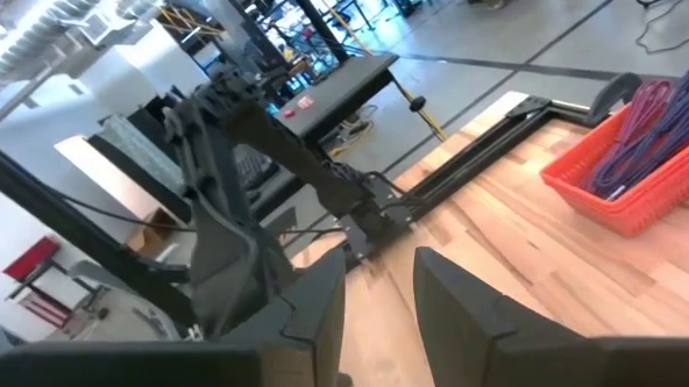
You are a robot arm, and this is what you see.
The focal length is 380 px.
1. What's the depth of point <130, 22> in this frame? In centimeters, please. Return JSON.
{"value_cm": 442}
2. Need the closer of point <492, 373> and point <688, 29> to the camera. Return JSON.
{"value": "point <492, 373>"}
3. Farther one, point <604, 286> or point <92, 155>? Return JSON.
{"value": "point <92, 155>"}
4. Work out which of point <220, 210> and point <555, 73> is closer to the camera. Return JSON.
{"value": "point <220, 210>"}
5. Not the pixel distance, the real one: how far is point <604, 286> from point <555, 73>? In centimeters, please. Return JSON.
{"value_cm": 245}
6. Please estimate how far point <688, 29> lies from point <130, 22>. In centimeters, please. Return JSON.
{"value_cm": 508}
